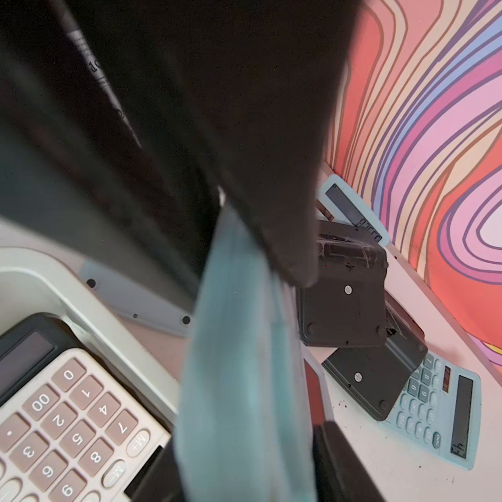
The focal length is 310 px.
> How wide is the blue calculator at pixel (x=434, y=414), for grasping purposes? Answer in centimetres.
10.9 cm.
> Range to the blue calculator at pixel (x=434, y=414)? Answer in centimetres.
39.9 cm.
